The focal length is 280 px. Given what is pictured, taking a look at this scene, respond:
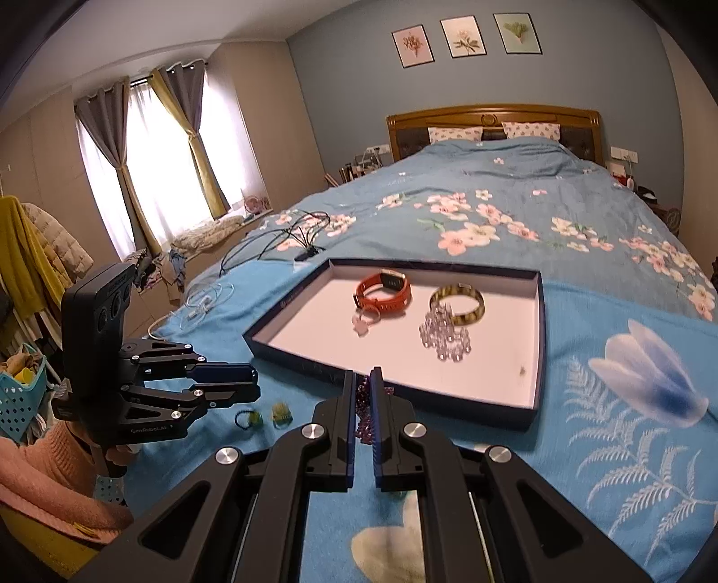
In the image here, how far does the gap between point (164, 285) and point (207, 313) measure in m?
1.786

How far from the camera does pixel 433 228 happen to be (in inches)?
23.36

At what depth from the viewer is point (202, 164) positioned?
1986 millimetres

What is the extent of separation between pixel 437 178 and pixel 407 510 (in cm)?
109.9

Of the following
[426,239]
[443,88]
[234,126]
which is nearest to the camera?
[426,239]

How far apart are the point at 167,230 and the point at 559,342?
2701 millimetres

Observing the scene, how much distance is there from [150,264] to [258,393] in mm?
2199

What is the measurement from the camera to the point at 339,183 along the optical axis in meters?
2.824

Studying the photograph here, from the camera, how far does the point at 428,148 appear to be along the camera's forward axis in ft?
5.700

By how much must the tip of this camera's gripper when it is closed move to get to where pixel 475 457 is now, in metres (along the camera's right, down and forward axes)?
(0.034, 0.008, -0.059)

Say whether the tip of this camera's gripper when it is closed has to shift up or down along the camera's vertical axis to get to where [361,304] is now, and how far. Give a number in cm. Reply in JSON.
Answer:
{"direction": "up", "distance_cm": 4.3}

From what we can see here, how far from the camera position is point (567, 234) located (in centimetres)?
57.0

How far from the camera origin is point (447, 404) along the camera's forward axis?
7.20 inches

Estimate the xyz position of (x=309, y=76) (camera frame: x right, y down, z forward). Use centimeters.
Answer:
(-53.5, -245.7, 207.5)

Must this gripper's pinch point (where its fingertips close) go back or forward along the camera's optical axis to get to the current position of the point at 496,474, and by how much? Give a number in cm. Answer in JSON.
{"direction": "back", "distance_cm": 7.3}

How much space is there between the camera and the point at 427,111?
179.0cm

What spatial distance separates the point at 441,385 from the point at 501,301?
135 millimetres

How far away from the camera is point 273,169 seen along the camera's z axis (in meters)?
2.308

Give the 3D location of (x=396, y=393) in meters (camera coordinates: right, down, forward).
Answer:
(0.028, 0.063, 0.203)

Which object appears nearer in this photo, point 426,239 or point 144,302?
point 426,239

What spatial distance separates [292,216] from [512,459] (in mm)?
1252

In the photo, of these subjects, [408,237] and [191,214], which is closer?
[408,237]

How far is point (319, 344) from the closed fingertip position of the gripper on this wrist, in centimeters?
18.1

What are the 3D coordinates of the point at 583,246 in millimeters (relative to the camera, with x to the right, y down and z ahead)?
(528, -151, 481)

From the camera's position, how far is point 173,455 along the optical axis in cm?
20.5

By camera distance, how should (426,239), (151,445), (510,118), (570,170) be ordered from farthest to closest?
(510,118) > (570,170) > (426,239) > (151,445)

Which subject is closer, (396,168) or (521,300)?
(521,300)
